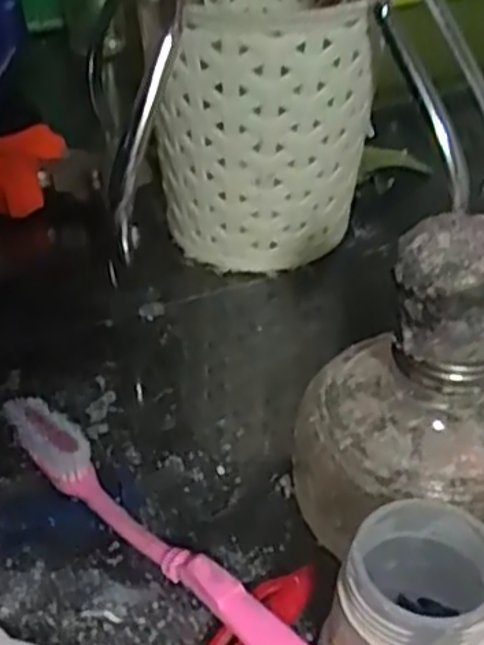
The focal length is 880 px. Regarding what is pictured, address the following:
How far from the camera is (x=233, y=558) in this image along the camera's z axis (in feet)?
0.861

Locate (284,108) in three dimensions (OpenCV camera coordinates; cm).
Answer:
(1.5, -7.6, 32.5)

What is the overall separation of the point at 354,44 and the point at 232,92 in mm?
46

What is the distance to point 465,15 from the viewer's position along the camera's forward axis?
573mm

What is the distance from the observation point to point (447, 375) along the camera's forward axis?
0.765ft

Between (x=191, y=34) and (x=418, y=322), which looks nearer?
(x=418, y=322)

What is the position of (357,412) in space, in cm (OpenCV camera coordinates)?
(3.3, 2.6, 24.8)

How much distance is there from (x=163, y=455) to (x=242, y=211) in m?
0.111

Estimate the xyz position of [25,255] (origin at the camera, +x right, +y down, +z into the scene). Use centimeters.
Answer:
(-9.9, -3.1, 40.4)

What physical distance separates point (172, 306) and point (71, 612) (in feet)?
0.482

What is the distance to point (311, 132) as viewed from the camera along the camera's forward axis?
1.102ft

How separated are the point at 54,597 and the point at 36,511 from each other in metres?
0.031

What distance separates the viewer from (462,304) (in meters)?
0.217

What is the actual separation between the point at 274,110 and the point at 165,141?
2.12 inches

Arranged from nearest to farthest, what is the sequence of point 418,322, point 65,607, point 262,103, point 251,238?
1. point 418,322
2. point 65,607
3. point 262,103
4. point 251,238

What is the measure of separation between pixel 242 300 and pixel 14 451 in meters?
0.127

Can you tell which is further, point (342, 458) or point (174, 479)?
point (174, 479)

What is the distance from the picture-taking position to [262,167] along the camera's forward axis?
342mm

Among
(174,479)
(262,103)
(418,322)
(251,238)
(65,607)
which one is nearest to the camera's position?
(418,322)

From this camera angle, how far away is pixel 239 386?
0.402m

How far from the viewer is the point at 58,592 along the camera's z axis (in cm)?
25.5

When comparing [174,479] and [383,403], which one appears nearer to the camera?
[383,403]

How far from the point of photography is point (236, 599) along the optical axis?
0.234 meters
